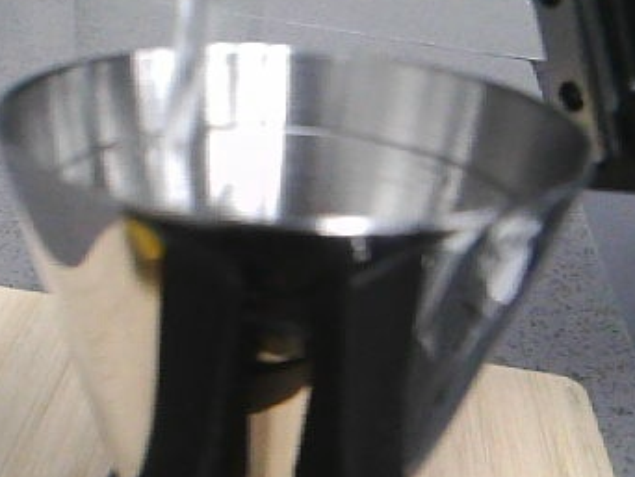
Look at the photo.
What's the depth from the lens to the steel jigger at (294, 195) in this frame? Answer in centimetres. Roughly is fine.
approximately 12 cm
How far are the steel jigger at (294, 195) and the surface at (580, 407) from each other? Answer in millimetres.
approximately 232 mm
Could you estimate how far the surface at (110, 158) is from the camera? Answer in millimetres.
approximately 98 mm
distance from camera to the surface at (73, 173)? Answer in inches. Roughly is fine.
approximately 4 in
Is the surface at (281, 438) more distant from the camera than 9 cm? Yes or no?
no
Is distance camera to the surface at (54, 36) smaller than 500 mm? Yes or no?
no
